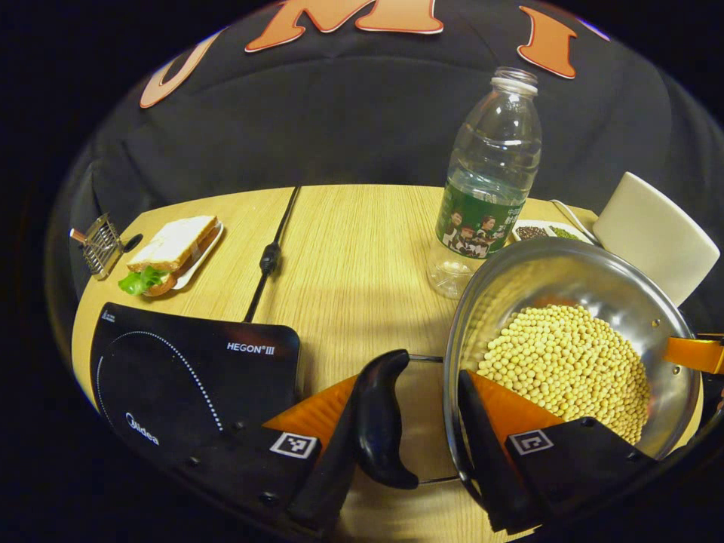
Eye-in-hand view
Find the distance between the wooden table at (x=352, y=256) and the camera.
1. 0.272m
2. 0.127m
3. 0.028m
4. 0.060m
1
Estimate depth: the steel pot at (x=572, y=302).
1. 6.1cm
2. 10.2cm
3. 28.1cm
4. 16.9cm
4
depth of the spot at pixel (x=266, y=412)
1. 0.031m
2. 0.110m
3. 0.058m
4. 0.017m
2
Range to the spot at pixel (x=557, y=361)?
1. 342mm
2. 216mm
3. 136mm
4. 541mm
3
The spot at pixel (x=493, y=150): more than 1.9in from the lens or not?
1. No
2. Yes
2
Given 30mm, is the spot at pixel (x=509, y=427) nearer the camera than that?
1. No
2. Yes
1
